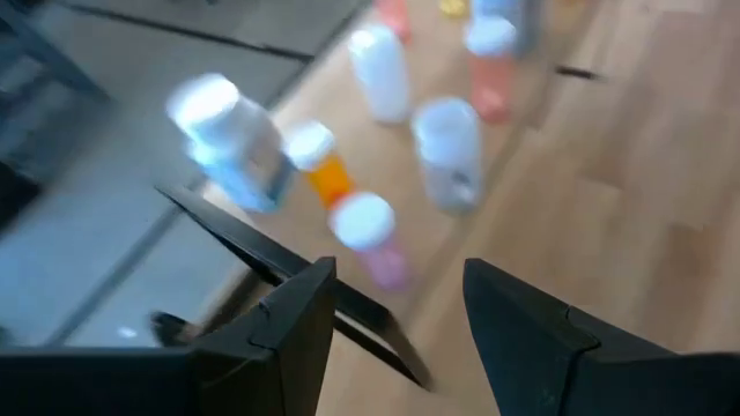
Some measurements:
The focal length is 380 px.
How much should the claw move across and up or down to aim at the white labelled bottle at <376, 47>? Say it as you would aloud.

One centimetre left, seven centimetres up.

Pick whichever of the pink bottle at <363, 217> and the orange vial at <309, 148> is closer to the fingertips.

The pink bottle.

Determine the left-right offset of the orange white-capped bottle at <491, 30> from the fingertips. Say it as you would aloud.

Six centimetres right.

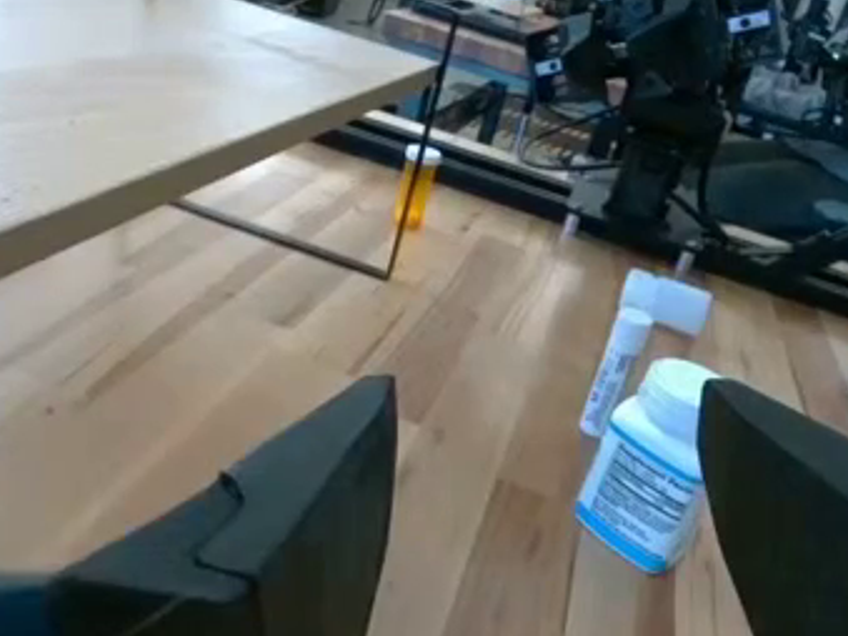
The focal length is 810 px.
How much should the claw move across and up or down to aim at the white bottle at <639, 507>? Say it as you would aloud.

Five centimetres right, sixteen centimetres down.

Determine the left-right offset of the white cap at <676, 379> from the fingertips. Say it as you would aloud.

Seven centimetres right.

